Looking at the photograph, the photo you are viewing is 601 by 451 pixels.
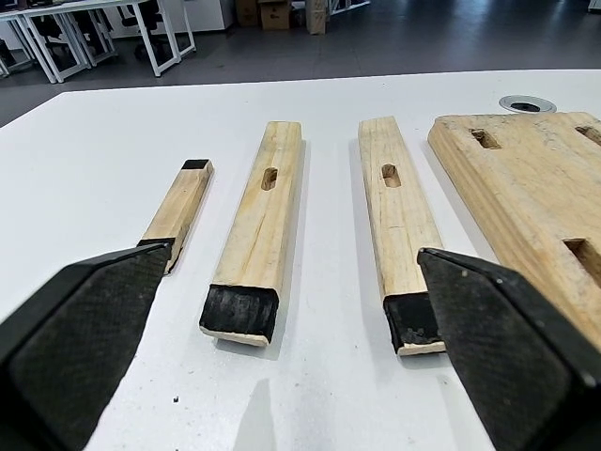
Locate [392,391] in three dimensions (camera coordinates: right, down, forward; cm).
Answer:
(4.1, 6.7, 12.6)

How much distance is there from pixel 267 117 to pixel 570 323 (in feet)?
1.160

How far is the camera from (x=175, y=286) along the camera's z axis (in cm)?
17.7

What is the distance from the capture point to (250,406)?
126 millimetres

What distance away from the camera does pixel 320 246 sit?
0.193 metres

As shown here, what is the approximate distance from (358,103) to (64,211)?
0.334m

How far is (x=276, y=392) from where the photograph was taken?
5.10 inches

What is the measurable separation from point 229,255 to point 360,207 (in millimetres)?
111

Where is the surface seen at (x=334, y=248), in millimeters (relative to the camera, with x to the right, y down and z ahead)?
(23, 5, 191)

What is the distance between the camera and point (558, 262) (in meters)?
0.142

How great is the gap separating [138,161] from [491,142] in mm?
329

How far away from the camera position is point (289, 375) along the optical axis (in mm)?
135

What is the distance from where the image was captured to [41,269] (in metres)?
0.197

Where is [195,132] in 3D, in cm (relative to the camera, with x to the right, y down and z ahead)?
(-12.3, -12.6, 33.2)

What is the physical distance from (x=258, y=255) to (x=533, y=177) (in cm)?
18.9

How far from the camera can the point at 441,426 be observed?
11.6 centimetres

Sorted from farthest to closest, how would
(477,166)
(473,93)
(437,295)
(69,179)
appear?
1. (473,93)
2. (69,179)
3. (477,166)
4. (437,295)

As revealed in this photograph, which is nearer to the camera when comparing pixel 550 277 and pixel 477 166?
pixel 550 277

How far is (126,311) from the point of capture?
2.89 inches

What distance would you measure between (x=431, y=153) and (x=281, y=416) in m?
0.251

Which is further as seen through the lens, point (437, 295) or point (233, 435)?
point (233, 435)

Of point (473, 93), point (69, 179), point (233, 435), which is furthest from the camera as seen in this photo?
point (473, 93)

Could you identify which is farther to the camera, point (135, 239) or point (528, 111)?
point (528, 111)
